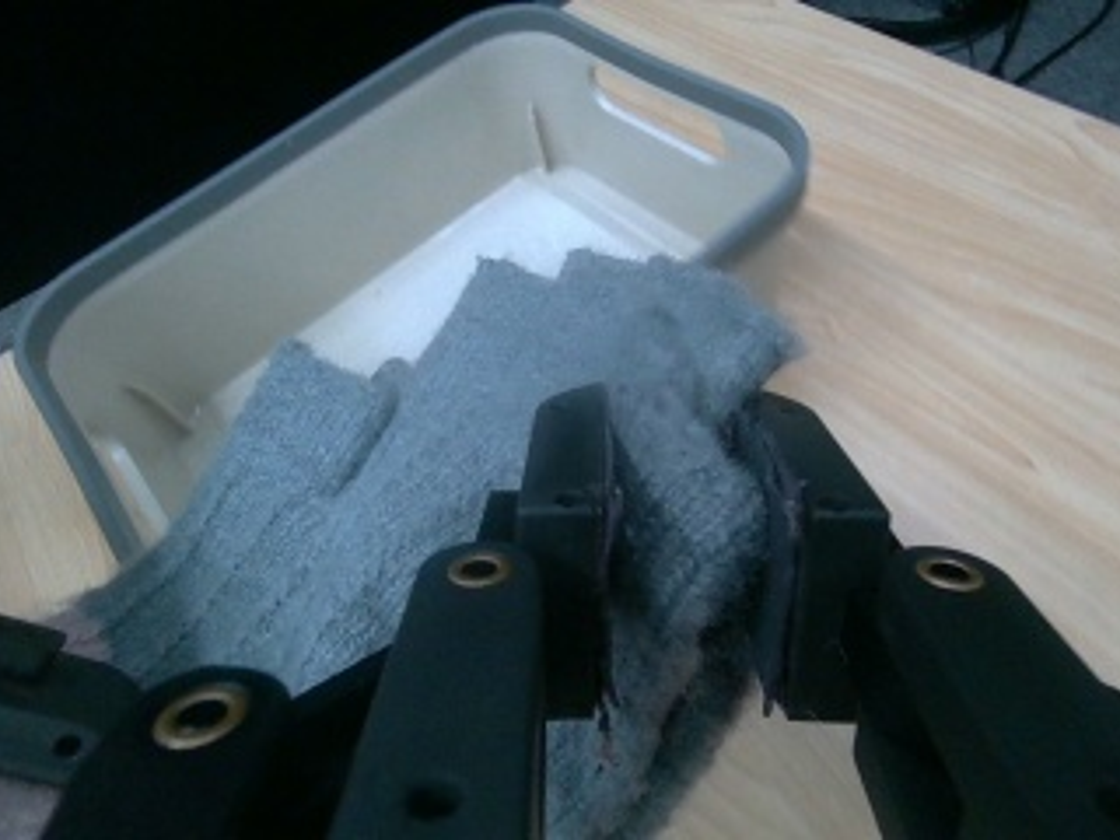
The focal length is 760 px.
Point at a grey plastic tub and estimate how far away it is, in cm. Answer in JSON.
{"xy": [530, 145], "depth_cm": 40.4}
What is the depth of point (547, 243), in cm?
38.4
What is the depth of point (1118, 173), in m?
0.355
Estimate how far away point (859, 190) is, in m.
0.376
